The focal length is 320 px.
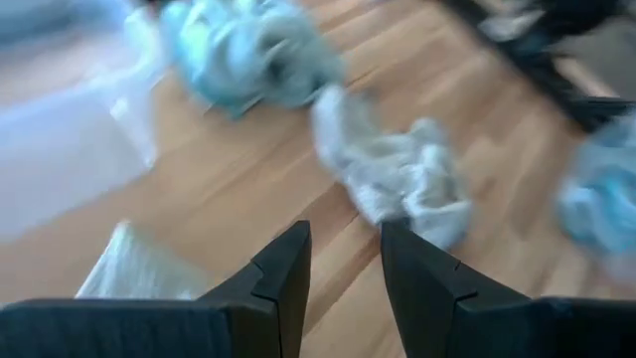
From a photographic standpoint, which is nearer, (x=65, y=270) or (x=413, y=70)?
(x=65, y=270)

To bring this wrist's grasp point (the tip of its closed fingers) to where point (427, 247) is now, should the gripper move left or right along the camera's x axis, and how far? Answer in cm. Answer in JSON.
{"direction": "right", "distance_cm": 1.8}

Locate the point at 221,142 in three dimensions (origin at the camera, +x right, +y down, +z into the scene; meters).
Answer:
(-0.106, -0.042, 0.345)

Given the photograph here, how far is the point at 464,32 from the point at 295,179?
0.464 meters

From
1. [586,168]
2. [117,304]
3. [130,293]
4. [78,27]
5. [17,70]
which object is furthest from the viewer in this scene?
[586,168]

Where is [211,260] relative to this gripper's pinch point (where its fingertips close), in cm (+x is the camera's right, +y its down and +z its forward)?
(-11.0, 5.2, 18.3)

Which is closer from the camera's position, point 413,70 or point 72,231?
point 72,231

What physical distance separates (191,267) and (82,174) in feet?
0.425

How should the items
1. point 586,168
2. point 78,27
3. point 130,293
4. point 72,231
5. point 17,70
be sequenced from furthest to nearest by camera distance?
point 586,168
point 78,27
point 17,70
point 72,231
point 130,293

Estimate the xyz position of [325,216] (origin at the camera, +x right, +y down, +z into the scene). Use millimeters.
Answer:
(5, 36, 346)

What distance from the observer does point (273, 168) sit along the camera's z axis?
351 millimetres

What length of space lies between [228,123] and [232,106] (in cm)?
2.0

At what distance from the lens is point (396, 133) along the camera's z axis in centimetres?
38.7

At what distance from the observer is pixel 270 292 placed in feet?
0.198

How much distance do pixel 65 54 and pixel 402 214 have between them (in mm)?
391

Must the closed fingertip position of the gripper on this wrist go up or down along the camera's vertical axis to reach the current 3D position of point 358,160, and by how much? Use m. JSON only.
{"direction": "up", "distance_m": 0.042}

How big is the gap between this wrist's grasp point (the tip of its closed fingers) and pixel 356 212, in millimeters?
253

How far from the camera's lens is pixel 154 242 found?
0.285 meters

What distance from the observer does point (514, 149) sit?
1.618 ft

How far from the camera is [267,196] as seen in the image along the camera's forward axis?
0.335 meters

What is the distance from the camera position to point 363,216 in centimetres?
36.0

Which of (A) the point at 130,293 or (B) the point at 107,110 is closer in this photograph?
(A) the point at 130,293

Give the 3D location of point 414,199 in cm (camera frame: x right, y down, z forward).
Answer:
(9.0, 1.6, 30.8)

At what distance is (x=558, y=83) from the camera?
0.578m

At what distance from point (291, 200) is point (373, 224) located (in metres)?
0.095

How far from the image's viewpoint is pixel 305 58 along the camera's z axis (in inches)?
14.17

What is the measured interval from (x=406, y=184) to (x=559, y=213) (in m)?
0.265
